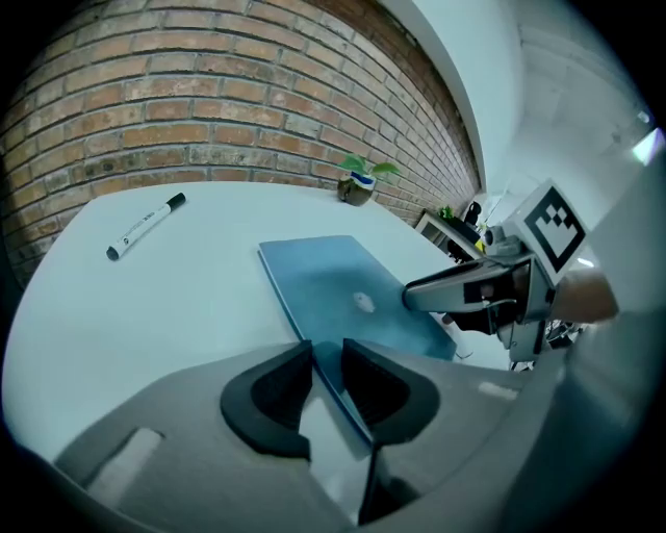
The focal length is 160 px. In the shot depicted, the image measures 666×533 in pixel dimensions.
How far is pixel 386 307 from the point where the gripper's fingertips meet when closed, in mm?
70

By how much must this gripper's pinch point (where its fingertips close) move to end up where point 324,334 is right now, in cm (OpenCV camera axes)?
(-1.2, 0.7, 1.6)

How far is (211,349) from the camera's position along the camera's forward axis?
8.2cm

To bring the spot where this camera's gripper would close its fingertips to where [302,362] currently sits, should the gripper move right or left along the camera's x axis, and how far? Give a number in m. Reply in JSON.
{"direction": "left", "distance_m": 0.025}

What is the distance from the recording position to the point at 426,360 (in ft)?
0.223

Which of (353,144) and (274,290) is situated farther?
(353,144)

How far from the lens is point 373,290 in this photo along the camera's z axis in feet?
0.548

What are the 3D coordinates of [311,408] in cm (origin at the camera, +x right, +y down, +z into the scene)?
(-1.1, 8.9, 7.6)

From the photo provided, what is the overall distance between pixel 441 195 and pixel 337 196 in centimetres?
132.8

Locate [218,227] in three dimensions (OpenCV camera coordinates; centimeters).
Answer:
(-14.1, -4.6, 17.3)

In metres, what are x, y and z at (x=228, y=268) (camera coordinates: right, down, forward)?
(-0.096, 0.004, 0.136)

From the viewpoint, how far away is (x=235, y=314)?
0.107m

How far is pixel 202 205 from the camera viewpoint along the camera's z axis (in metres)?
0.198

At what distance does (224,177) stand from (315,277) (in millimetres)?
436

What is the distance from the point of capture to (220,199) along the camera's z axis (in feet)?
0.746

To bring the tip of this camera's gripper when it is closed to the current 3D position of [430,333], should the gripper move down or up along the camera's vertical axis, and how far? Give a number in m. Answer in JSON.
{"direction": "down", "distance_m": 0.024}

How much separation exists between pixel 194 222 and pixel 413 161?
0.996 metres

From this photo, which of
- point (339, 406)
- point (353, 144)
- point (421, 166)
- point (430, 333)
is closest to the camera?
point (339, 406)

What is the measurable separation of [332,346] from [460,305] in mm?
125

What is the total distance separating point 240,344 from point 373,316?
0.116m

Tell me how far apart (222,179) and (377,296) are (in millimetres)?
492

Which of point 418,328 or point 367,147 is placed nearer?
point 418,328

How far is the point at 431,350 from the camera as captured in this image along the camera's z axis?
137mm

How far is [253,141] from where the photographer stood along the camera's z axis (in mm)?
341

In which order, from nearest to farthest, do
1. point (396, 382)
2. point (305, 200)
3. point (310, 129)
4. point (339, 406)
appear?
point (396, 382)
point (339, 406)
point (305, 200)
point (310, 129)

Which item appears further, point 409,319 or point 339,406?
point 409,319

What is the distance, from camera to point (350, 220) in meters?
0.324
